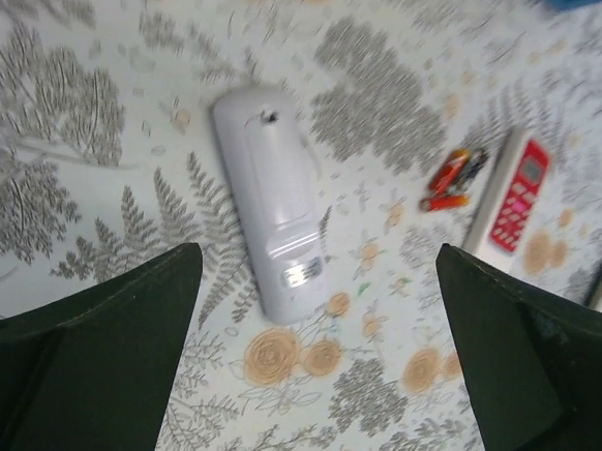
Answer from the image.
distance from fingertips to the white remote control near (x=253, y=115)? 11.4 centimeters
